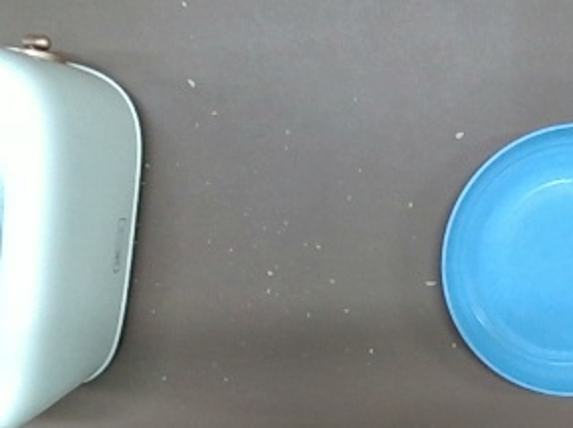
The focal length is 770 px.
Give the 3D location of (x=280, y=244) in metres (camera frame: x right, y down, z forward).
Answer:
(-0.003, 0.023, 0.576)

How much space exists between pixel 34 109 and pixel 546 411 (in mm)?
411

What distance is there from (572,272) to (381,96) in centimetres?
19.1

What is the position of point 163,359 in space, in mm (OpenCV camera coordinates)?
(-92, 111, 592)

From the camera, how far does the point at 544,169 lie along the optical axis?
0.54 m

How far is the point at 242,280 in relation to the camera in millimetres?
581

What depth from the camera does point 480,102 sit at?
0.55 meters

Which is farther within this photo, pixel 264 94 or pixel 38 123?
pixel 264 94

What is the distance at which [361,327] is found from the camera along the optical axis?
574 millimetres

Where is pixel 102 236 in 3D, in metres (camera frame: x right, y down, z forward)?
(-0.116, 0.016, 0.509)

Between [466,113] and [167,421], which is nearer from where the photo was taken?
[466,113]

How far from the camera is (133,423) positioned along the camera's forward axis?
59.8cm

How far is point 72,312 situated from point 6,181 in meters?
0.09

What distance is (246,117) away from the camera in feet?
1.88

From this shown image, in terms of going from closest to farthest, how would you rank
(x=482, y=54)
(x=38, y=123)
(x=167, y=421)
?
(x=38, y=123)
(x=482, y=54)
(x=167, y=421)

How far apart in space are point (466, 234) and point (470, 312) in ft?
0.19

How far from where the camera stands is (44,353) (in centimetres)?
44.9

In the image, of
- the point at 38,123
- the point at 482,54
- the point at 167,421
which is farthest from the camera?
the point at 167,421

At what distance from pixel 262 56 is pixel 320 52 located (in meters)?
0.04

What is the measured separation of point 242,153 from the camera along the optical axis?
22.63 inches

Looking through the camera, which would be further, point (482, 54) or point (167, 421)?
point (167, 421)

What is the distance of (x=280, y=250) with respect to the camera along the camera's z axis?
1.893 feet

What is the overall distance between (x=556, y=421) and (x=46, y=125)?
41.3 cm
